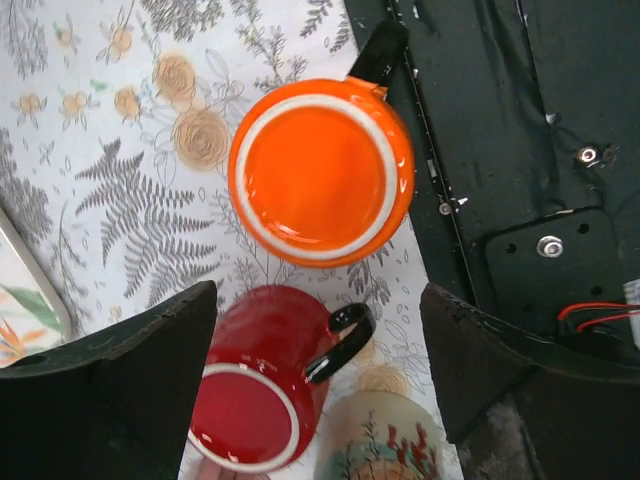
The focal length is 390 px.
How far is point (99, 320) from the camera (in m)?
0.316
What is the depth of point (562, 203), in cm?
22.6
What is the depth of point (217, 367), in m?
0.200
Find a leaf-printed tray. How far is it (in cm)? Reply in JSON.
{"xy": [34, 317], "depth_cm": 32.2}
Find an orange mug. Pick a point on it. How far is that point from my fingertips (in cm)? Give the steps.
Where the fingertips would meet: at (316, 294), depth ≈ 14.9 cm
Orange mug: at (321, 160), depth ≈ 16.5 cm
Ahead = object depth - fingertip depth = 16.5 - 14.9 = 1.6 cm
Right of the fingertips ≈ 0.2 cm
Down from the fingertips ≈ -5.4 cm
Distance = sqrt(ahead^2 + right^2 + down^2) = sqrt(1.6^2 + 0.2^2 + (-5.4)^2) = 5.6 cm
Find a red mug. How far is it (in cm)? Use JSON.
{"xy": [276, 350], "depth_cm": 20.8}
